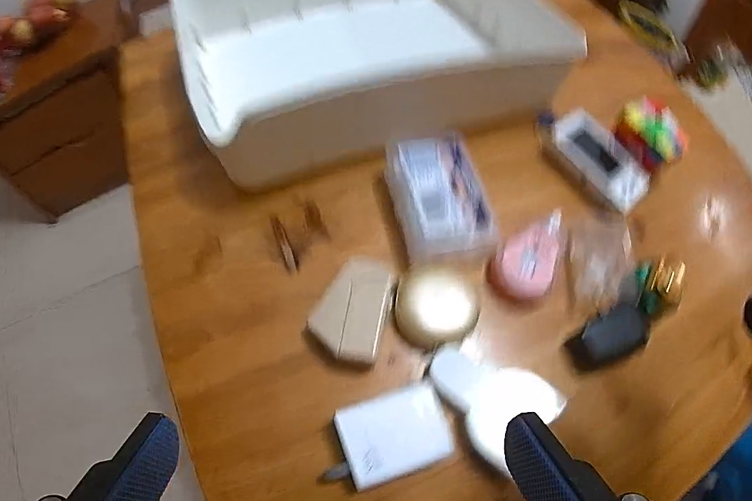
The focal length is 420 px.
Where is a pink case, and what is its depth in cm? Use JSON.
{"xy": [525, 261], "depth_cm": 28.6}
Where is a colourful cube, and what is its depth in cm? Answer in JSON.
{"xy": [651, 134], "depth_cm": 28.3}
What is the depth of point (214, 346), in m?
0.280
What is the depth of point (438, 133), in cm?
33.4
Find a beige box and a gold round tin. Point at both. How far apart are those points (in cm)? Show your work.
Beige box: pixel (354, 319), depth ~ 26.6 cm
Gold round tin: pixel (436, 309), depth ~ 26.8 cm
Gap in the image plane ~ 5.4 cm
Depth gap = 26.8 - 26.6 = 0.2 cm
Straight-line distance = sqrt(gap in the image plane**2 + depth gap**2) = sqrt(5.4**2 + 0.2**2) = 5.4 cm
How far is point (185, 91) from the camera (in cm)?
37.4
